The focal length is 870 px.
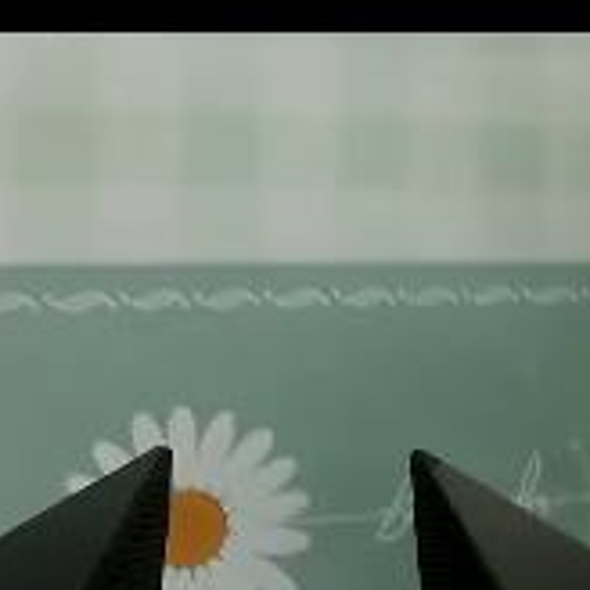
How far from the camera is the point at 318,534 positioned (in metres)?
0.416

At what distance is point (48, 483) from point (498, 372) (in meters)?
0.230

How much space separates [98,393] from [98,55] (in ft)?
0.527

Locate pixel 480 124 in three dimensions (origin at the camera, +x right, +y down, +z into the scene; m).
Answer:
(0.097, -0.090, 0.460)

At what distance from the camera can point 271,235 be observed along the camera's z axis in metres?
0.429

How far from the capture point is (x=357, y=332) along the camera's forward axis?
1.421 ft

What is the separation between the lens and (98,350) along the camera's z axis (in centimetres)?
40.3

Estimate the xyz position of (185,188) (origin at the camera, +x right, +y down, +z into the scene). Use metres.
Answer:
(-0.053, -0.051, 0.422)

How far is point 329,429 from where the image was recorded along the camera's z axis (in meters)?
0.424

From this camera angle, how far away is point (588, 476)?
1.489ft

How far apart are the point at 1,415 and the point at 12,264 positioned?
0.227 ft

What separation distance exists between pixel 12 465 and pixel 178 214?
0.140 m

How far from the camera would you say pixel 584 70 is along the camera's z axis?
1.561 ft

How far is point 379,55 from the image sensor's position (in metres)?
0.451

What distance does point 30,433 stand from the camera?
0.391m

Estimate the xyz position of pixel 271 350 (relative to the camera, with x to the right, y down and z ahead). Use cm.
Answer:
(-1.1, 2.7, 42.2)

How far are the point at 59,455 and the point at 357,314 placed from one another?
0.158 meters

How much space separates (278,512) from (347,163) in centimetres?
17.7
